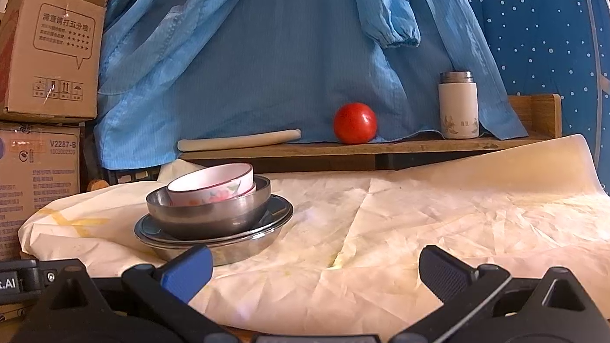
How far does the camera sit from the metal bowl at <232, 216> (inches)? Digits only. 10.9
How wide is the red tomato at <354, 121>, so I know how far to open the claw (inches)? Digits only. 2.6
I want to know how far the metal bowl at <232, 216> is from the white flask at <458, 87>. (in inches) Digits only. 13.9
Checking: how far is the wide cream paper sheet at <356, 227> from the grey dish at <232, 249> (inches)? Digits only. 5.4
